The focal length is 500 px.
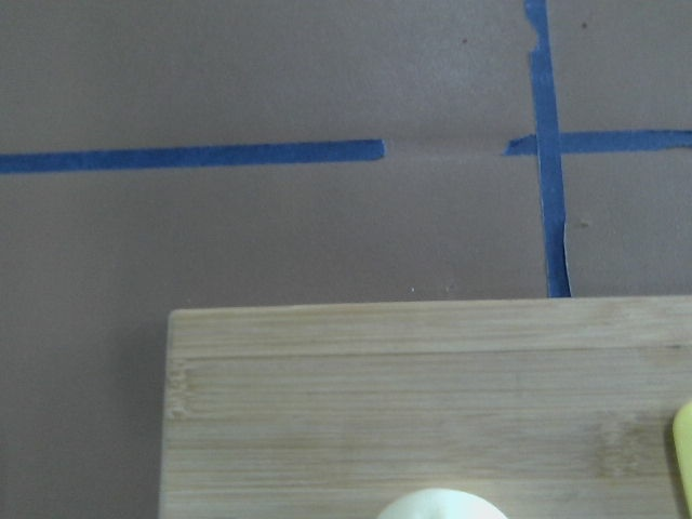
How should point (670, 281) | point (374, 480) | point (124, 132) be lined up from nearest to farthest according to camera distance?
point (374, 480), point (670, 281), point (124, 132)

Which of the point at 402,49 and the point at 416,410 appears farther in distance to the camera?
the point at 402,49

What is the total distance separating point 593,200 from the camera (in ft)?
0.71

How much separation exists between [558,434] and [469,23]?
183mm

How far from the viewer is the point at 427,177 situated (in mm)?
222

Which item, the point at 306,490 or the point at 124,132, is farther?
the point at 124,132

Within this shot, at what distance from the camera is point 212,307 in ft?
0.71

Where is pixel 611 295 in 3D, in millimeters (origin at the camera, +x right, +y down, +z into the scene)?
(110, 16, 209)

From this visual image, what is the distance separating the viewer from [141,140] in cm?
23.1

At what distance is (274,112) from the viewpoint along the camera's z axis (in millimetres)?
231

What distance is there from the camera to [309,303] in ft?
0.70

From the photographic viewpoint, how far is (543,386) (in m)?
0.19

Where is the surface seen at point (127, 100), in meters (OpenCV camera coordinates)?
(-0.104, -0.074, 0.235)

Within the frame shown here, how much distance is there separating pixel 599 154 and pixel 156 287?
0.667ft

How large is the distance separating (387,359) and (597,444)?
0.08 meters

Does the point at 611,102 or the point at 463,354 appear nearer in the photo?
the point at 463,354

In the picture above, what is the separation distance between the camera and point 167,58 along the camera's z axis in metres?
0.24

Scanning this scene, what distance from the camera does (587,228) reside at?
21.4 centimetres

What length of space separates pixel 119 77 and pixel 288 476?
0.20m

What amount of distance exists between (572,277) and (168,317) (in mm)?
173

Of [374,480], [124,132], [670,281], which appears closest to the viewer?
[374,480]

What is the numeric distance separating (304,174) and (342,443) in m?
0.12

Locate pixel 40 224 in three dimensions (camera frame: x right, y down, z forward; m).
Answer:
(-0.139, -0.015, 0.227)
